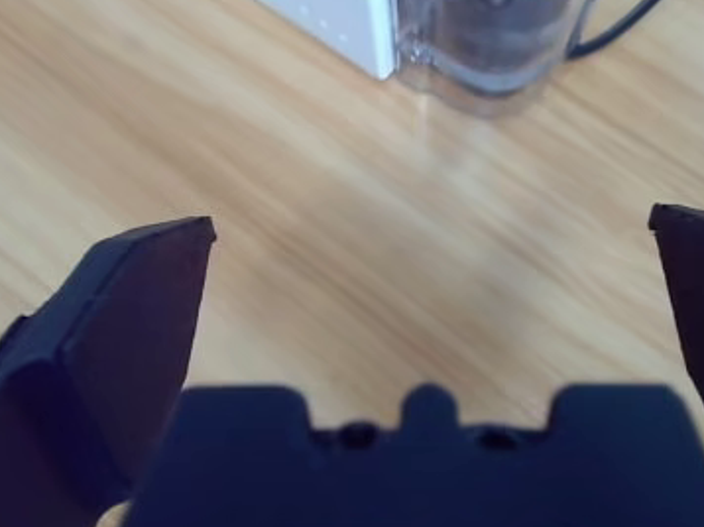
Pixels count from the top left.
Q1. Depth check: which is nearer the camera, the spot at (677,437) or the spot at (410,366)?
A. the spot at (677,437) B. the spot at (410,366)
A1. A. the spot at (677,437)

Q2. dist the spot at (36,470) to the spot at (541,181)?
A. 16 cm B. 11 cm C. 24 cm
A2. C. 24 cm

Q3. At what distance from the camera does the spot at (431,42) appear?
A. 24 cm B. 14 cm
A3. A. 24 cm

Q4. Identify whichever of the spot at (36,470) and the spot at (398,58) lies farther from the camera.
A. the spot at (398,58) B. the spot at (36,470)
A4. A. the spot at (398,58)

Q5. Measure the spot at (431,42) to the spot at (410,366), straight line.
A. 14 cm B. 7 cm C. 4 cm D. 2 cm
A5. A. 14 cm

Q6. What's the depth of the spot at (327,128) in this frame?
A. 62 cm B. 282 cm C. 132 cm D. 29 cm
A6. D. 29 cm

Q7. Estimate depth: the spot at (541,181).
A. 16 cm B. 47 cm C. 27 cm
A7. C. 27 cm

